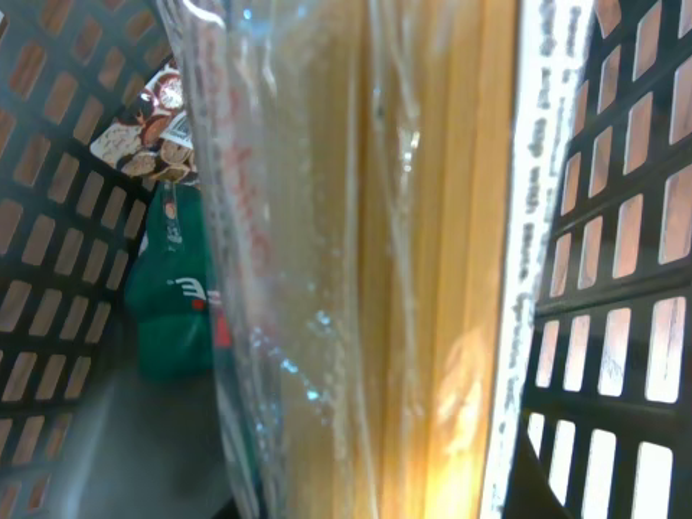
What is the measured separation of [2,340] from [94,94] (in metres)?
0.14

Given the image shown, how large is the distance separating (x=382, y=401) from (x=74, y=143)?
0.828ft

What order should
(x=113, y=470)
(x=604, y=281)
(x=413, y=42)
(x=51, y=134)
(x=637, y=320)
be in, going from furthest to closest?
(x=113, y=470) → (x=51, y=134) → (x=604, y=281) → (x=637, y=320) → (x=413, y=42)

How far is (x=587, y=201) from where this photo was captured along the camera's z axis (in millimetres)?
177

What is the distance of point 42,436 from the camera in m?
0.29

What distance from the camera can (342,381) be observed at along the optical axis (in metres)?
0.07

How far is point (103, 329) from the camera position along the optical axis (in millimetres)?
314

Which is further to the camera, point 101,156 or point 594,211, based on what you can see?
point 101,156

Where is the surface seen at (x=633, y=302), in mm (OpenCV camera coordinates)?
(86, 13, 138)

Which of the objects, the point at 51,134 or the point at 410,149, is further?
the point at 51,134

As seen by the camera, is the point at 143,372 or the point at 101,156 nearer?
the point at 101,156

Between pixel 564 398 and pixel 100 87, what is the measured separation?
274 mm

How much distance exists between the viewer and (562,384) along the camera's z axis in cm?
17.1

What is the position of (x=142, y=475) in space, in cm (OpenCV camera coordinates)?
(-13.4, 14.2, 30.7)

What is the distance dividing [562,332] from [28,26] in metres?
0.27

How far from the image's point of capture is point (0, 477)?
26.6 cm

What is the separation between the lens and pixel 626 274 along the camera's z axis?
0.476 ft

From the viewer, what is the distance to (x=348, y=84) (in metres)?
0.06

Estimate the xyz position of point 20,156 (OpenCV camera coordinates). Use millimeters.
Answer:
(-158, -50, 226)

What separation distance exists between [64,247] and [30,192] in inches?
1.61

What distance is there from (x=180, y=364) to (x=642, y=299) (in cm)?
26.8

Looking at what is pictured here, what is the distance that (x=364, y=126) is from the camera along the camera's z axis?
62 millimetres

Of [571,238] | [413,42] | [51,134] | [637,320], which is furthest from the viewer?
[51,134]
